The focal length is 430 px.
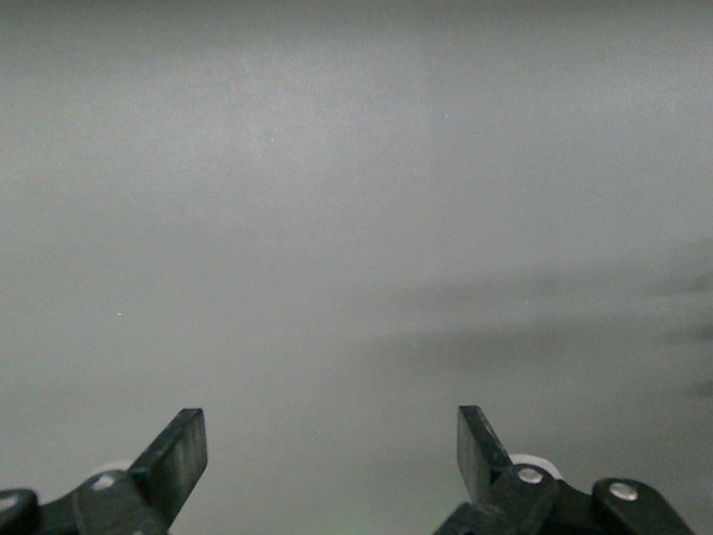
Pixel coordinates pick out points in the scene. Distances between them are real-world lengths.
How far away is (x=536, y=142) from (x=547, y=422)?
374mm

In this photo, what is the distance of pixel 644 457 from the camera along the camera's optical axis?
595mm

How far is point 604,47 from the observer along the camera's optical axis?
0.498m

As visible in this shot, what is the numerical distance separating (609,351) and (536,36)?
40.6cm

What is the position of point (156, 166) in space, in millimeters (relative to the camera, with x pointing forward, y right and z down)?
(543, -257, -134)

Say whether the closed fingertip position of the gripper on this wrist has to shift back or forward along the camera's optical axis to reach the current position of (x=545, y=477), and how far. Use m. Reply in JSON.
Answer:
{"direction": "back", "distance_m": 0.061}

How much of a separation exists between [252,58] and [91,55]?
0.197 meters

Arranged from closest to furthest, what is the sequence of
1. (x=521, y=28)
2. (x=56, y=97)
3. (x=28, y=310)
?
(x=521, y=28)
(x=56, y=97)
(x=28, y=310)

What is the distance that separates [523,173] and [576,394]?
306 mm

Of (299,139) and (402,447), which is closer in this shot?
(299,139)

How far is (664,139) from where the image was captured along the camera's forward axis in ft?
1.690

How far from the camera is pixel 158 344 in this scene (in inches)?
23.20

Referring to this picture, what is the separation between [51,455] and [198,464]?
0.657m

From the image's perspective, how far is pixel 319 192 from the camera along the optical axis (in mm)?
542

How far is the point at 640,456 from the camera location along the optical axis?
1.952 ft

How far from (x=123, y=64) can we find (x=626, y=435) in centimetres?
81.4

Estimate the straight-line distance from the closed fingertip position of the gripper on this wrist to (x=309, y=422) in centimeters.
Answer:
46.8

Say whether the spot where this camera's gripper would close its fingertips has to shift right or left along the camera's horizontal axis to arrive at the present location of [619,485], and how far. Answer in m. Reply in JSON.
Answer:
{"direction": "right", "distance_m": 0.069}

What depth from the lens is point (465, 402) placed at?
589 millimetres

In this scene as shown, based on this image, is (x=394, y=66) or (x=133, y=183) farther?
(x=133, y=183)

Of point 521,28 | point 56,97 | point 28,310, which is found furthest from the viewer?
point 28,310

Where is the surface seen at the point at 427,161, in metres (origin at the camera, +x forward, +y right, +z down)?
(0.530, 0.083, -0.137)

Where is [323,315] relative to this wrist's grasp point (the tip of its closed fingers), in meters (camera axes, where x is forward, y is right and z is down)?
(0.409, -0.038, -0.004)

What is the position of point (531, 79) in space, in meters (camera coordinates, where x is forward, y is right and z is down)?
(0.508, 0.204, -0.228)

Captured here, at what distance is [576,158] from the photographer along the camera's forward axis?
1.716 ft

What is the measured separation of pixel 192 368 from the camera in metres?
0.594
